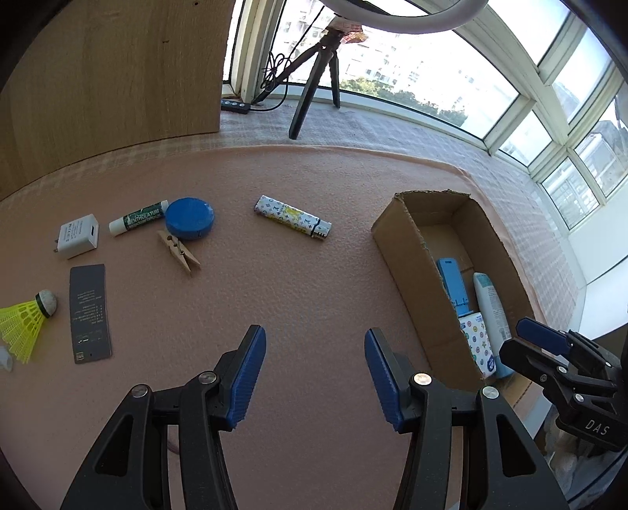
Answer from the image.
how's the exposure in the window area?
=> the view through the windows is very bright and partly washed out.
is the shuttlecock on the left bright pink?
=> no, it's yellow
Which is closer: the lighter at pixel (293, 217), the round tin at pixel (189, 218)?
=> round tin
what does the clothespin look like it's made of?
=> it looks like it's made of light-coloured wood.
